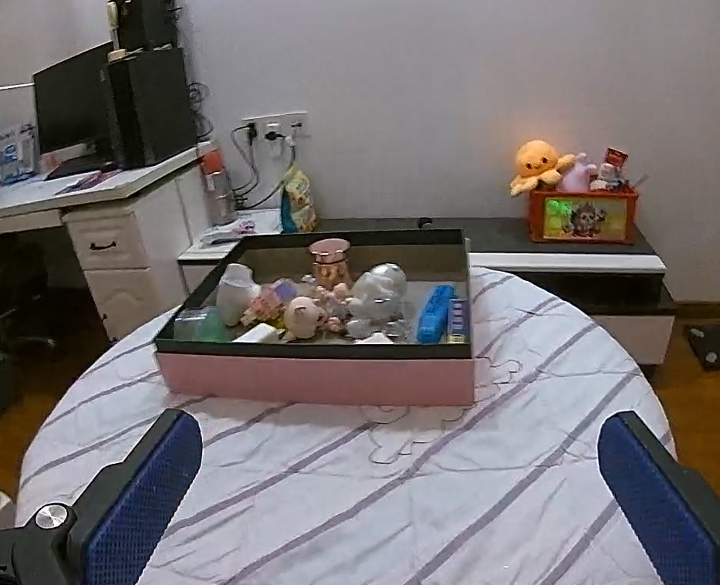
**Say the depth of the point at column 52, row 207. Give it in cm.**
126.3 cm

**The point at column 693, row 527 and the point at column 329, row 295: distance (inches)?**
16.7 in

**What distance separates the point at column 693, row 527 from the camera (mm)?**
59 mm

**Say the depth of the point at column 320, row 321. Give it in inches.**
18.2 in

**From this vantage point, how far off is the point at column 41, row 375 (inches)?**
65.3 in

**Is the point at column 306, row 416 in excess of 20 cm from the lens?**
yes

